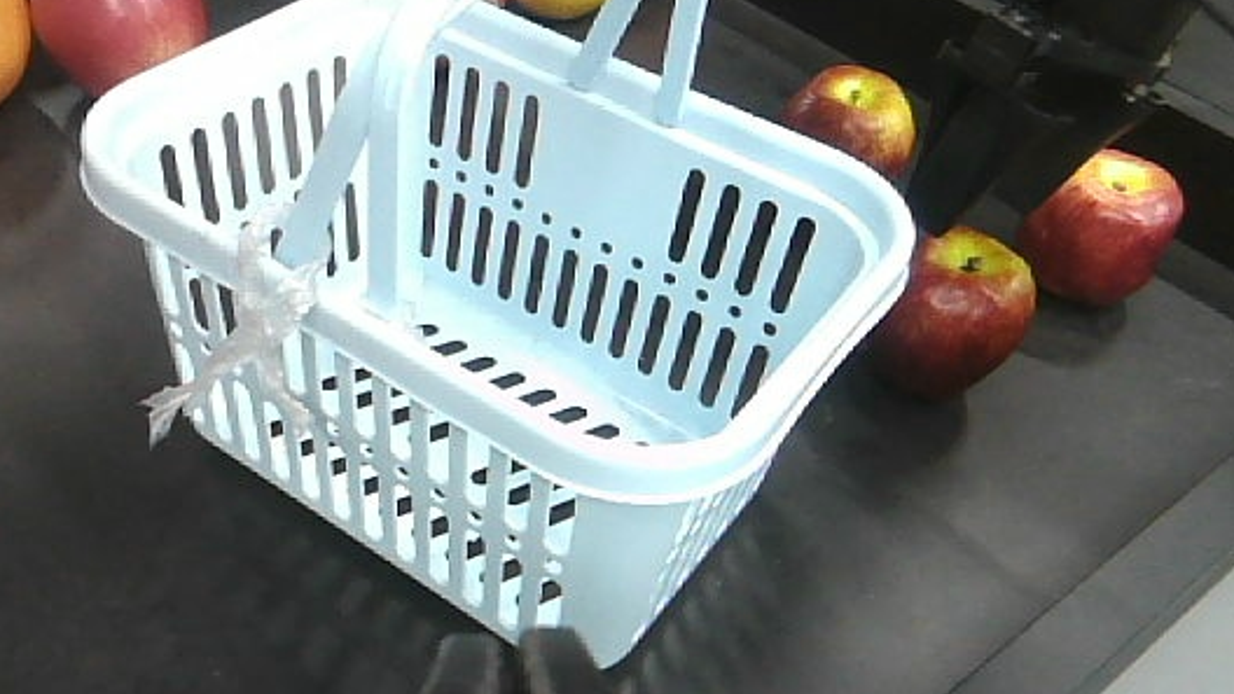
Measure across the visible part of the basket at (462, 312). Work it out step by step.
Real size ≈ 25.0 cm
Opposite edges: (234, 457), (766, 122)
Apparent size = √((766 - 234)² + (457 - 122)²) = 629 px
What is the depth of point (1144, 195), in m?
0.587
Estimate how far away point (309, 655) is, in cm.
43.9
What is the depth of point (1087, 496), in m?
0.529
